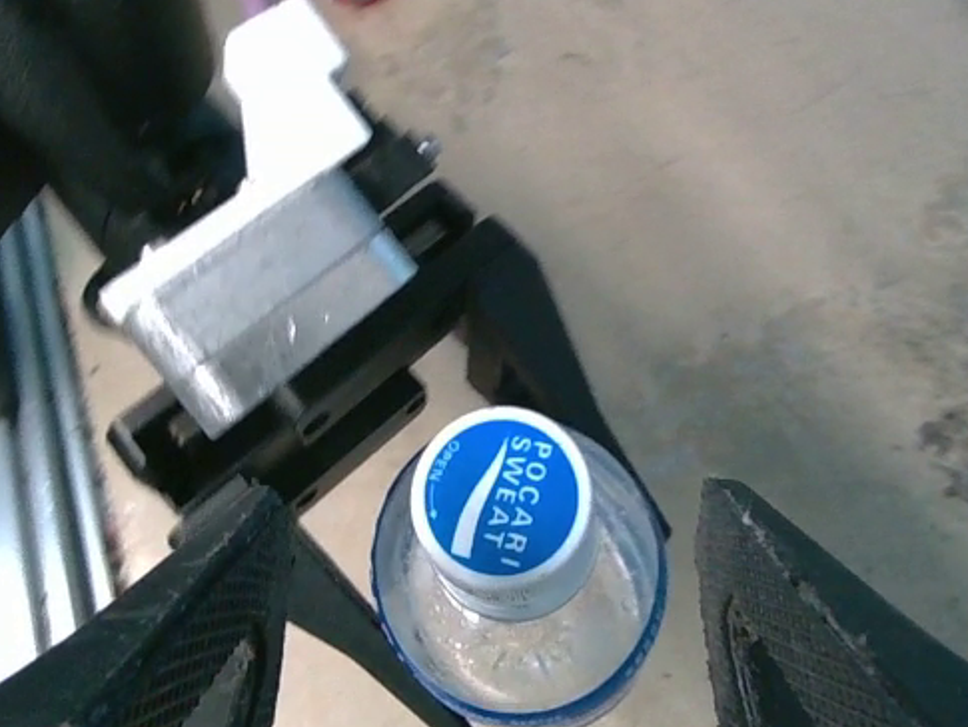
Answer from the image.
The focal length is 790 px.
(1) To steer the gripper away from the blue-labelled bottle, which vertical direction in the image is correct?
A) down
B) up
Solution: B
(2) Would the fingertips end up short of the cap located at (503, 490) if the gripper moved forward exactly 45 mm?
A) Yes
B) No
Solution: B
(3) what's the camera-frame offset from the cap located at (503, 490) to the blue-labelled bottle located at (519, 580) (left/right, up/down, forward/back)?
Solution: Right by 2 mm, down by 12 mm, back by 5 mm
